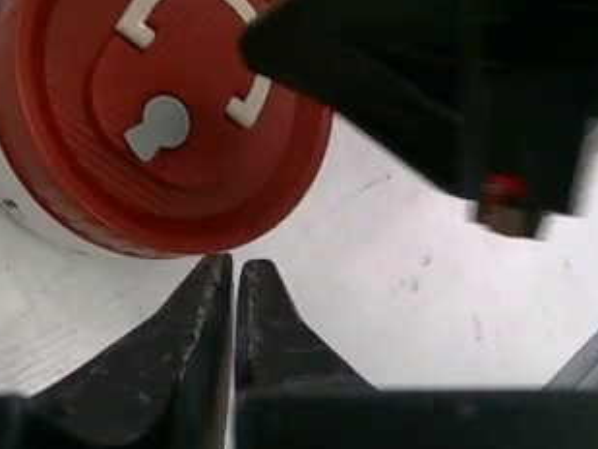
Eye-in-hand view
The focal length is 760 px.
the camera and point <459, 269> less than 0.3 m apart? nope
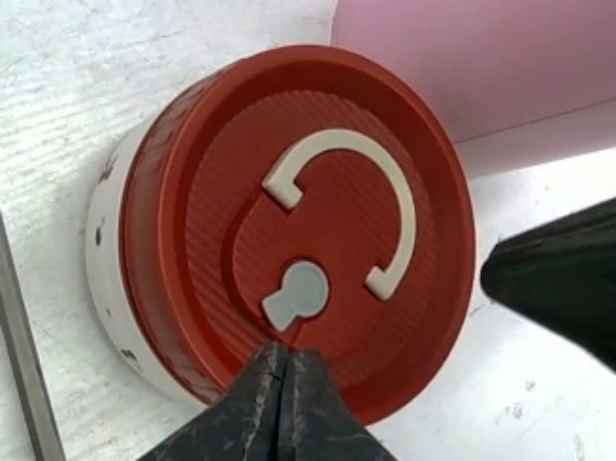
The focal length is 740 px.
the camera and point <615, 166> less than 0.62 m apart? yep
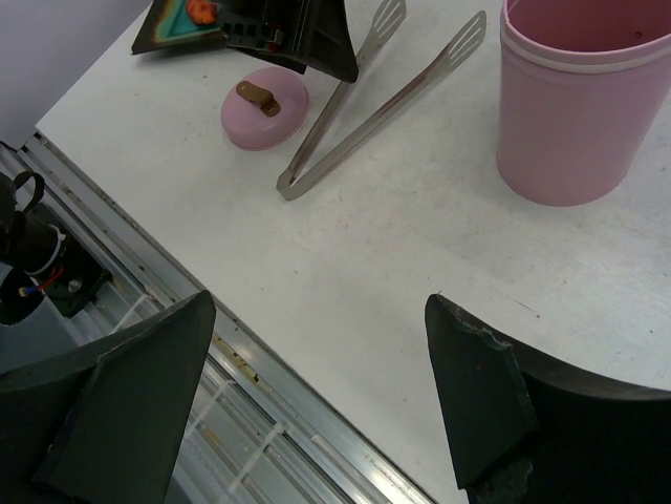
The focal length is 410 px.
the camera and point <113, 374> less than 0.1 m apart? yep
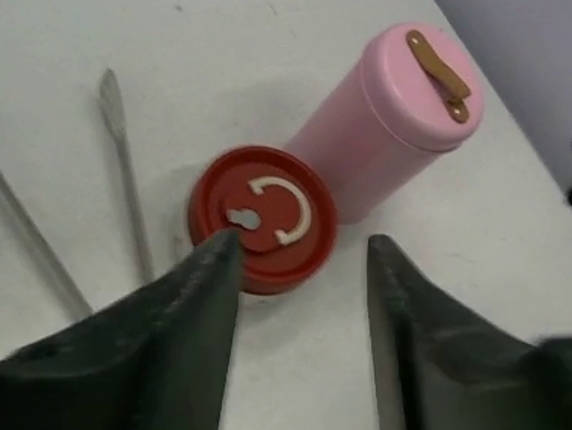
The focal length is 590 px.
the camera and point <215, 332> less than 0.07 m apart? nope
